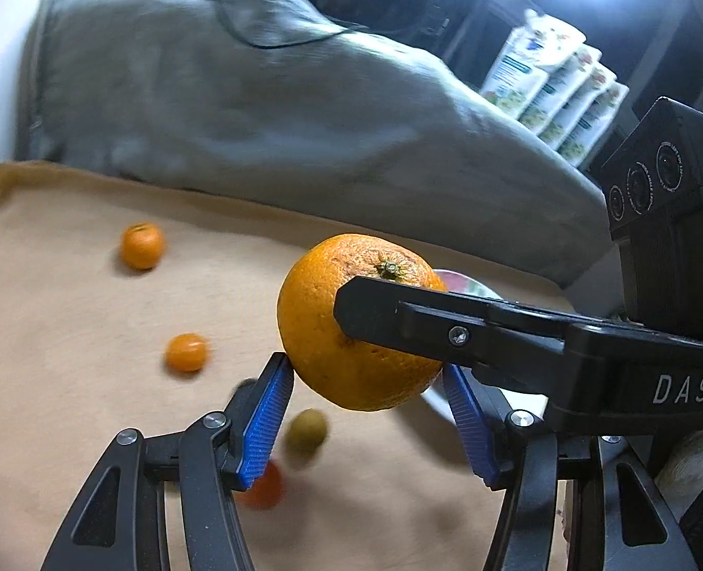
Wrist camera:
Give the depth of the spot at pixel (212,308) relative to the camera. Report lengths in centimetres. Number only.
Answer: 21.8
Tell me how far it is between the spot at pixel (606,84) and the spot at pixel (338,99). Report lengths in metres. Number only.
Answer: 0.524
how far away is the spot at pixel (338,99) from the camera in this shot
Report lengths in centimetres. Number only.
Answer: 22.5
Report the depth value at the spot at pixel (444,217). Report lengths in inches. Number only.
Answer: 13.1
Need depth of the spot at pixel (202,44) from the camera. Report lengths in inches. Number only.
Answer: 6.7
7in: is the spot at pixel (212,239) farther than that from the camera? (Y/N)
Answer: Y
